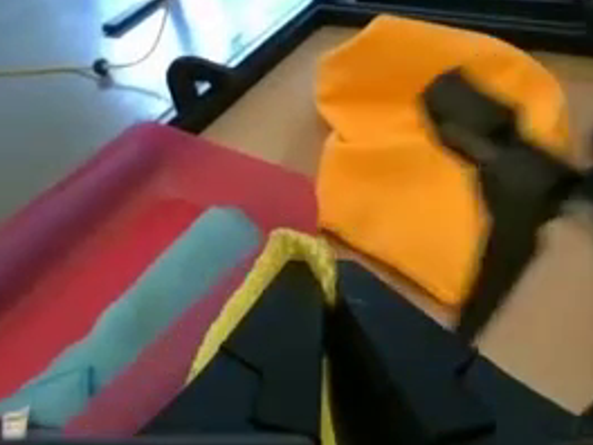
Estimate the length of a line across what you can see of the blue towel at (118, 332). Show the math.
Physical size: about 18.1 cm
Edge pixels: (30, 413), (246, 216)
Size in the image = sqrt((246 - 30)^2 + (413 - 216)^2) = 292 px
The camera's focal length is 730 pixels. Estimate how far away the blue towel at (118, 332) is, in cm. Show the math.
Distance = focal length * physical size / size in the image = 730 * 18.1 / 292 = 45.3 cm
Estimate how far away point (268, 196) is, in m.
0.49
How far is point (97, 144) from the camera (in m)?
2.37
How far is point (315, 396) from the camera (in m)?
0.07
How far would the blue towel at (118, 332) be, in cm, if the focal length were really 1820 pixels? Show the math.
Distance = focal length * physical size / size in the image = 1820 * 18.1 / 292 = 112.8 cm
